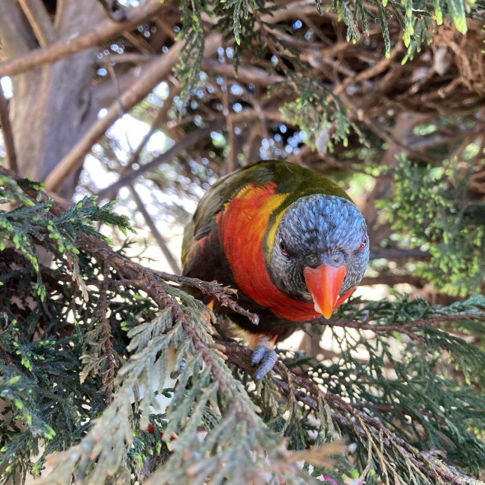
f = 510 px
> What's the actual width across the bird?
8.3 centimeters
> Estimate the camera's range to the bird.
21.2 centimeters
